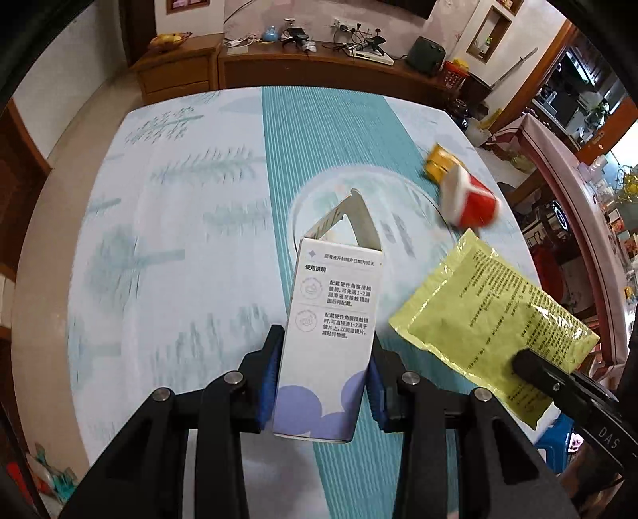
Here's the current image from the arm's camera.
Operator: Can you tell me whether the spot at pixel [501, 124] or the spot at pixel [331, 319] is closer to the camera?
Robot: spot at pixel [331, 319]
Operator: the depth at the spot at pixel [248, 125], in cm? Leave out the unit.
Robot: 27.9
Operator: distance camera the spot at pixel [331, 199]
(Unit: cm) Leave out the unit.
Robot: 25.3
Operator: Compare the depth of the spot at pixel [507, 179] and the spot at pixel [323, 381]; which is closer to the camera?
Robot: spot at pixel [323, 381]
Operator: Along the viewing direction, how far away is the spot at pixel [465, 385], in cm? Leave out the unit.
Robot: 20.4
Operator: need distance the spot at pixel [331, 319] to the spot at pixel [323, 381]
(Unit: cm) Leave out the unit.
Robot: 2.4
